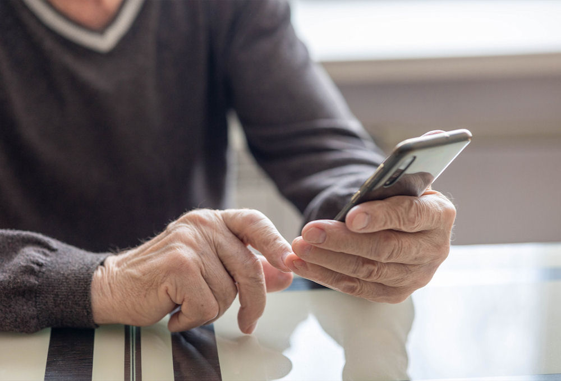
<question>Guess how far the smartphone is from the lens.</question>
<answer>The camera is separated from the smartphone by 58.1 centimetres.</answer>
